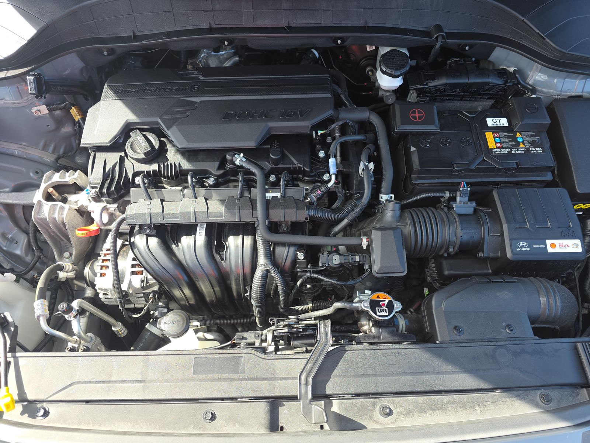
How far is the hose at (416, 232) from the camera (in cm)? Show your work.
Edges: (354, 228), (499, 228)
Actual span ≈ 26.2 cm
Span in pixels = 499 - 354 = 145 px
Focal length ≈ 390 px
Distance = focal length * actual span / span in pixels = 390 * 26.2 / 145 = 70.5 cm
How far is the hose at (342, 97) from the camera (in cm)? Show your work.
Edges: (333, 83), (351, 107)
Actual span ≈ 6.7 cm
Span in pixels = sqrt((351 - 333)^2 + (107 - 83)^2) = 30 px
Distance = focal length * actual span / span in pixels = 390 * 6.7 / 30 = 87.1 cm
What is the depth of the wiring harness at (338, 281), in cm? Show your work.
Edges: (309, 275), (370, 272)
Actual span ≈ 12.1 cm
Span in pixels = sqrt((370 - 309)^2 + (275 - 272)^2) = 61 px
Distance = focal length * actual span / span in pixels = 390 * 12.1 / 61 = 77.4 cm
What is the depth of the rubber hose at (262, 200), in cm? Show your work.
Edges: (233, 155), (367, 246)
Actual span ≈ 28.0 cm
Span in pixels = sqrt((367 - 233)^2 + (246 - 155)^2) = 162 px
Distance = focal length * actual span / span in pixels = 390 * 28.0 / 162 = 67.4 cm
